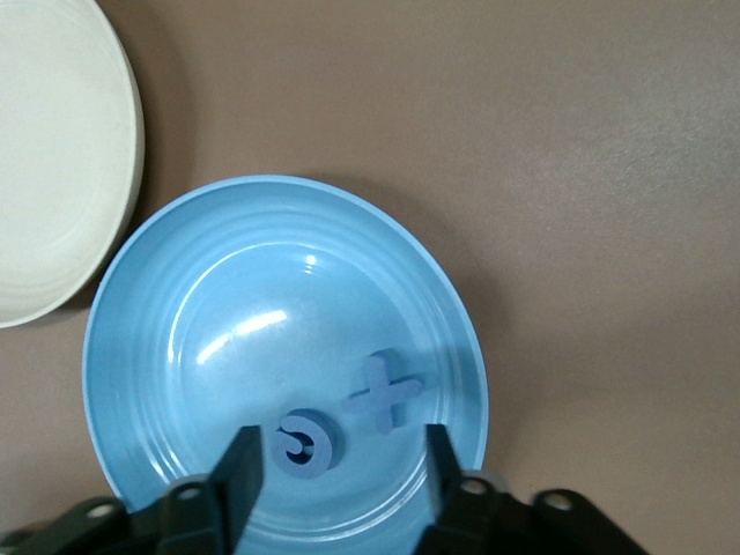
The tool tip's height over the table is 5.8 centimetres.
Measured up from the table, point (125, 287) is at 2.0 centimetres.
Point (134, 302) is 1.6 centimetres above the table.
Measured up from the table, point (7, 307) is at 1.7 centimetres.
